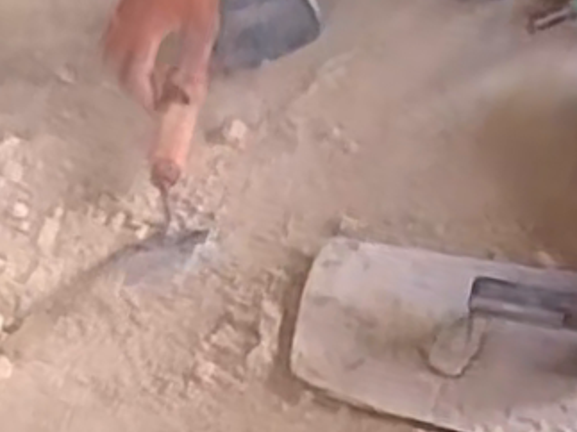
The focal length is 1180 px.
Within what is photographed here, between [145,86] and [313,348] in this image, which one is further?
[145,86]

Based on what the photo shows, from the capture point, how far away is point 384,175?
36.31 inches

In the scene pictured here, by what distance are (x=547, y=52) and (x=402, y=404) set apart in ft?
1.140

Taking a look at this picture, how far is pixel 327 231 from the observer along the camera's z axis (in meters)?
0.889

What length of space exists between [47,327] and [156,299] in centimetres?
7.8

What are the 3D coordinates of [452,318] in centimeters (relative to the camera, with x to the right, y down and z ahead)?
(11.5, 7.2, 82.6)

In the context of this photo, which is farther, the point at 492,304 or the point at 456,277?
the point at 456,277

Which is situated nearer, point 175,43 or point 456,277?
point 456,277

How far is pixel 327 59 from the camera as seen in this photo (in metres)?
0.999

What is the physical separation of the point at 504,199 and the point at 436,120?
0.359 ft

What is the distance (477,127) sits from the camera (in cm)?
93.5

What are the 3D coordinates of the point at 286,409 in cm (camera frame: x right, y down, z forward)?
(-0.1, 12.8, 78.3)

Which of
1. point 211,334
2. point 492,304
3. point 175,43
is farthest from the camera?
point 175,43

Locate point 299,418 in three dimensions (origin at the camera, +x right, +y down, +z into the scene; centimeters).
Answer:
(0.7, 13.3, 77.8)

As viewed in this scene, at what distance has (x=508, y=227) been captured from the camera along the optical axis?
854mm

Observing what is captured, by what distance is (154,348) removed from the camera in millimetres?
829

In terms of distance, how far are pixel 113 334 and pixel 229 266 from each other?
9.9 cm

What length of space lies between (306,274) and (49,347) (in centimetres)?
18.7

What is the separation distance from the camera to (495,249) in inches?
33.33

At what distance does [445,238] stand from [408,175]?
7.6 centimetres

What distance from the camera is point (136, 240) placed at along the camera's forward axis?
903mm

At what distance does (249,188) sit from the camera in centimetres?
92.8

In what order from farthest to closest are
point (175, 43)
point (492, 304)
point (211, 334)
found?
1. point (175, 43)
2. point (211, 334)
3. point (492, 304)
